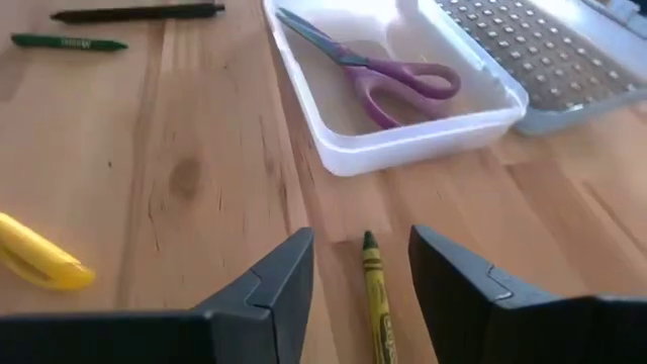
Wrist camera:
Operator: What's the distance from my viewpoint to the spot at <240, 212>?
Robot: 18.3 cm.
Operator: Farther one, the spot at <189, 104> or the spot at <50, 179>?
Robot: That's the spot at <189, 104>.
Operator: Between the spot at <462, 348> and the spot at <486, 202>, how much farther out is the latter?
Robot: 12.0 cm more distance.
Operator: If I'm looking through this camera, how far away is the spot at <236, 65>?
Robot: Its depth is about 26.6 cm.
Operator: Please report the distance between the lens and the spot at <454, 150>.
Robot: 20.7 cm, roughly.
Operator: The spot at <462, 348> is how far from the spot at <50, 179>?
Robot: Best guess: 23.2 cm.
